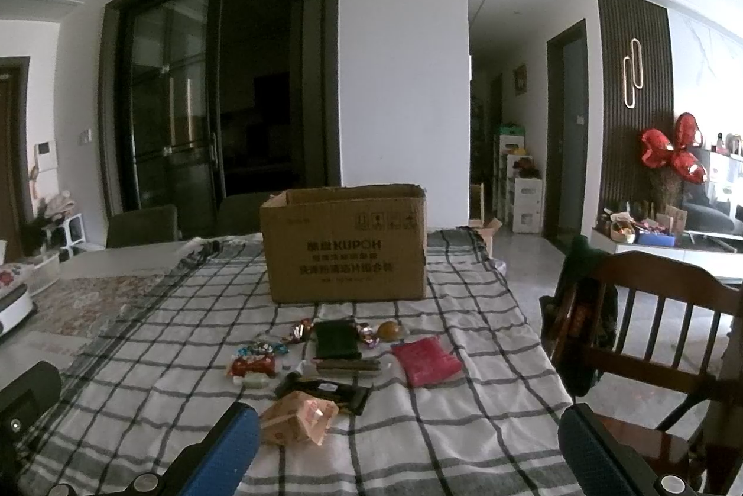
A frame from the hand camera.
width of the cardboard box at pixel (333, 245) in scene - 9 in
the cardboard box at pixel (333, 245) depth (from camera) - 19 in
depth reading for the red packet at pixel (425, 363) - 14 in
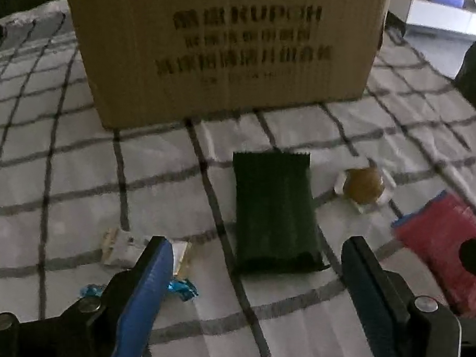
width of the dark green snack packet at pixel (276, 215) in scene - 2 in
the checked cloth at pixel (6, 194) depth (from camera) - 7 in
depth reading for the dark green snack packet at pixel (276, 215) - 7 in
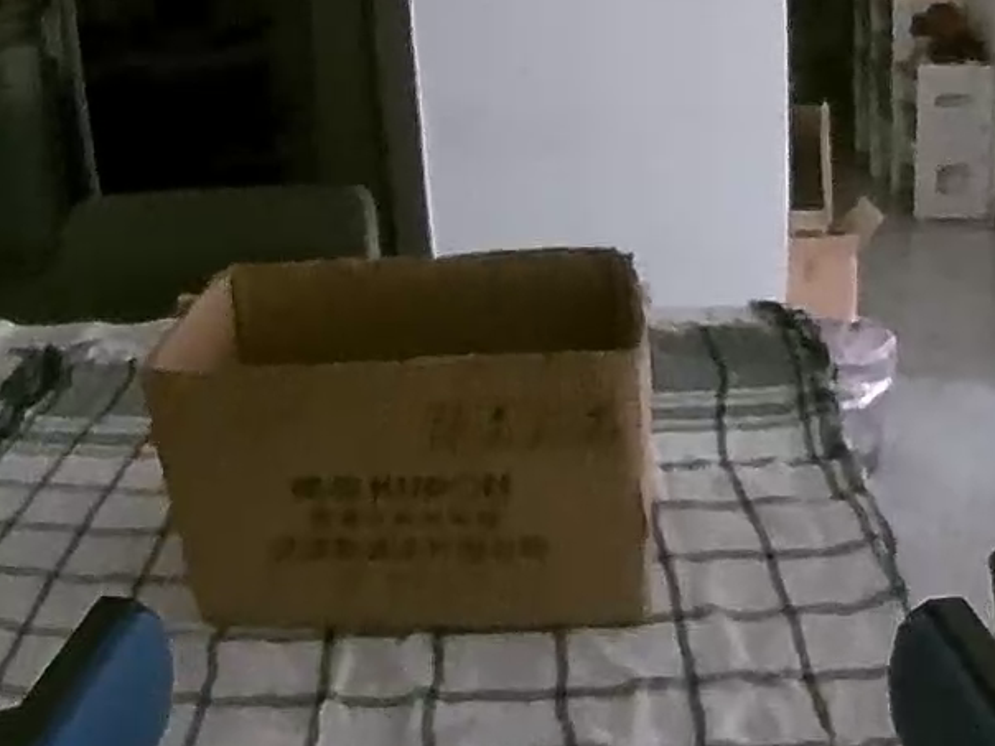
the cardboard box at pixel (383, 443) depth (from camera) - 17 in
